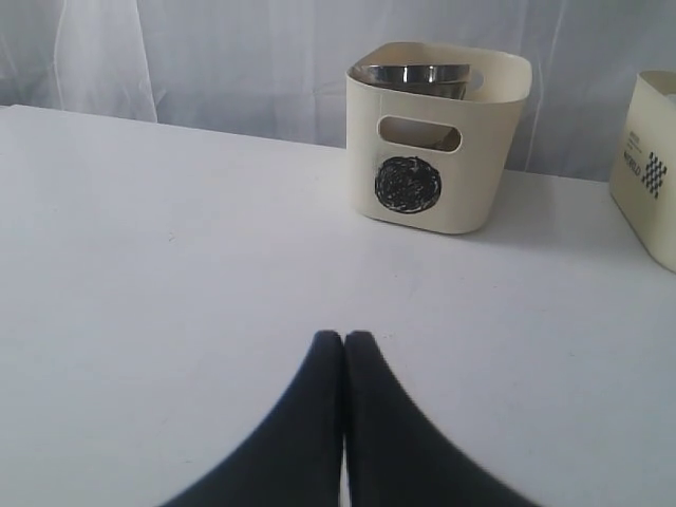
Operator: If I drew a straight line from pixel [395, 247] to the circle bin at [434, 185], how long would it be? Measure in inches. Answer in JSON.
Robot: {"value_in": 2.8}
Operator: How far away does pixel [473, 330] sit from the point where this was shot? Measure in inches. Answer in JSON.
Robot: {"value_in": 16.0}
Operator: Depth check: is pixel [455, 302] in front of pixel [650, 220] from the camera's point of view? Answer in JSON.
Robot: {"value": true}
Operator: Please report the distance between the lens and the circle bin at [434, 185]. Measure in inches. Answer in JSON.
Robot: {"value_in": 19.7}
